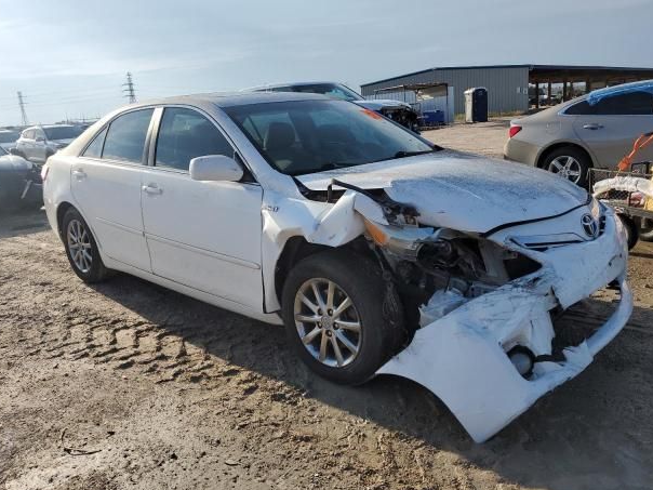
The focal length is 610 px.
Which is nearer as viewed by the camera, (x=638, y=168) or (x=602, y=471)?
(x=602, y=471)

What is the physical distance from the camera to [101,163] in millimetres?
5171

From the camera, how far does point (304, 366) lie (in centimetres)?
388

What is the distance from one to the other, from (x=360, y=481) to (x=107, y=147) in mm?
3725

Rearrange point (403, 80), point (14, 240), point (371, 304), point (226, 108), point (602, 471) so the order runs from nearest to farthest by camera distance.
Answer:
1. point (602, 471)
2. point (371, 304)
3. point (226, 108)
4. point (14, 240)
5. point (403, 80)

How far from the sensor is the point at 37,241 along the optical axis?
26.7ft

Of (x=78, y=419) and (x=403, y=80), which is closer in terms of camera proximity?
(x=78, y=419)

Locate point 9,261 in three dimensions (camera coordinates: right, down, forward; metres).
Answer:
(-3.70, 0.19, 7.16)

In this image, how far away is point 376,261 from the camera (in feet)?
11.0

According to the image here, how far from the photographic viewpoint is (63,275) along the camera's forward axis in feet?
20.7

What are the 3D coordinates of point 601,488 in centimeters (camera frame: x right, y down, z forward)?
(117, 104, 261)

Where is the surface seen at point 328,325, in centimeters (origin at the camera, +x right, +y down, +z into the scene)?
(1, 45, 347)

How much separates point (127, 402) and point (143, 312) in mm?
1527

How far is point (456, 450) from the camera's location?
2.94m

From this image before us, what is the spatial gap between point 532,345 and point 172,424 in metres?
1.94

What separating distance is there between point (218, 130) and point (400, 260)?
1.65 meters

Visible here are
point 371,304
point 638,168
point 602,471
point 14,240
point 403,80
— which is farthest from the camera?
point 403,80

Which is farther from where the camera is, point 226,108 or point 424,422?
point 226,108

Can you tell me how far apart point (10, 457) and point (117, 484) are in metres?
0.70

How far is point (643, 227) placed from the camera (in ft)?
20.4

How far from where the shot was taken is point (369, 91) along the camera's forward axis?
5074 cm

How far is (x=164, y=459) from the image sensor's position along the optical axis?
304 cm

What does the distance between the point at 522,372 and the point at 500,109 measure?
145ft
